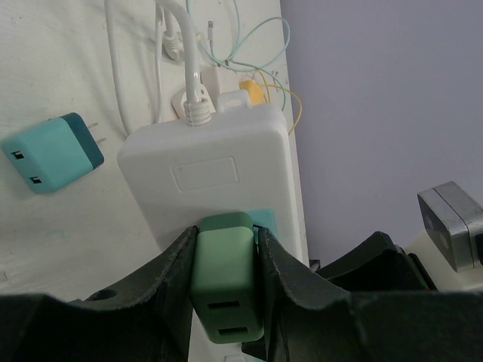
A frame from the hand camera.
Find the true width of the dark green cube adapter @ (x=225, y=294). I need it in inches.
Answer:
1.1in.
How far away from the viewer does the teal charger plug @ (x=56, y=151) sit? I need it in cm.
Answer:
18.7cm.
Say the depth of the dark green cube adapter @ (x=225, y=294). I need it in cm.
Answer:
11.1cm.
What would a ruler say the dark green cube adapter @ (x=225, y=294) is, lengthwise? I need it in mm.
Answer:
56mm.
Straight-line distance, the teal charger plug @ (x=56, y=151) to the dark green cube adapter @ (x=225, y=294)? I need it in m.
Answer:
0.150m.
